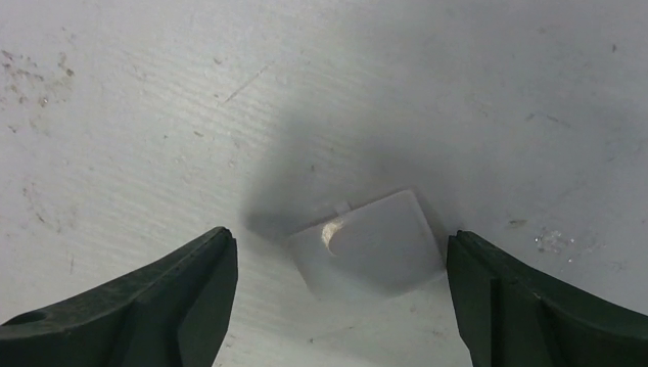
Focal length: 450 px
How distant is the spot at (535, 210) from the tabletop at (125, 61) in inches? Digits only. 5.5
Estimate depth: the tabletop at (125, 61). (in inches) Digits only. 5.7
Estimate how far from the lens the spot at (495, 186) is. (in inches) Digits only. 5.4
